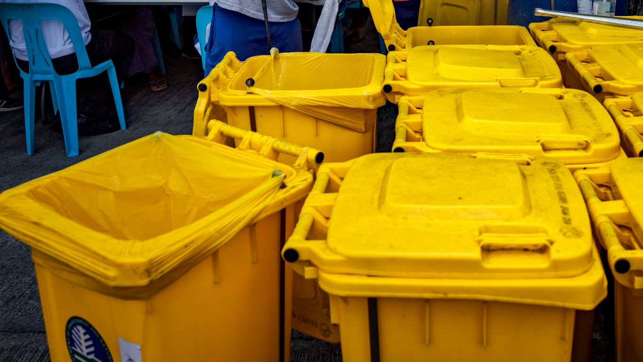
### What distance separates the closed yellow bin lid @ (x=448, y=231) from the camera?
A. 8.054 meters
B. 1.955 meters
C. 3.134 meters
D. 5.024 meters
B.

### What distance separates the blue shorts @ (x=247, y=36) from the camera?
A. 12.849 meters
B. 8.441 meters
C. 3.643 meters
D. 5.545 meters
C.

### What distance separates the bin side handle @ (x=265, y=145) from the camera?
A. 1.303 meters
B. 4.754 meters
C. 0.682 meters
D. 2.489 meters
D.

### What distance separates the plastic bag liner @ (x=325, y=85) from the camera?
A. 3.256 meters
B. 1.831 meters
A.

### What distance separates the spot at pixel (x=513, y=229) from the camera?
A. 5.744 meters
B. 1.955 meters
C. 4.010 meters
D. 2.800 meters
B.

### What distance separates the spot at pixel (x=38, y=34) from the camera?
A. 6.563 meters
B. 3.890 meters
B.

